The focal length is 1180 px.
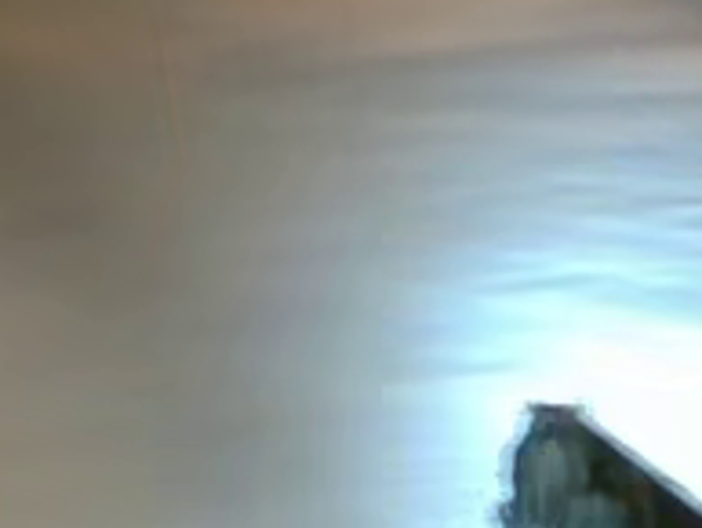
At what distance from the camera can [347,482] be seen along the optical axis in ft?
0.590

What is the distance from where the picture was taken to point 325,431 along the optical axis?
179mm

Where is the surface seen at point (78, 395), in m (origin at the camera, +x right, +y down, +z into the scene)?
(-0.047, 0.023, 0.203)

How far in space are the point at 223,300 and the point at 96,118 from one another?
0.035 meters

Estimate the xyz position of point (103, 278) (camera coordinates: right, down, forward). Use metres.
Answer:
(-0.041, 0.002, 0.191)

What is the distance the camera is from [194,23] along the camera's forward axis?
0.166m

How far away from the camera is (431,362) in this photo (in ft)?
0.545

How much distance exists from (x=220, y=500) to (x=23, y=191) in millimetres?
60

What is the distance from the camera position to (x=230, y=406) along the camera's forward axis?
186mm

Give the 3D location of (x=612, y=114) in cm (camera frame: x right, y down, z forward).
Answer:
(3.0, -1.8, 14.3)

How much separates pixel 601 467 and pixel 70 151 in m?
0.120

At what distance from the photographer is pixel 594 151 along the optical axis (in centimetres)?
14.5

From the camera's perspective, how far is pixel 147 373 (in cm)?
19.3

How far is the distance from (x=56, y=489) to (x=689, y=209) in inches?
4.89

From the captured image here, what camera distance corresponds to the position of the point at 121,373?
0.195 m

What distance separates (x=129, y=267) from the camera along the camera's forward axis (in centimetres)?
18.8

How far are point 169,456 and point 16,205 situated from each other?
0.049 m
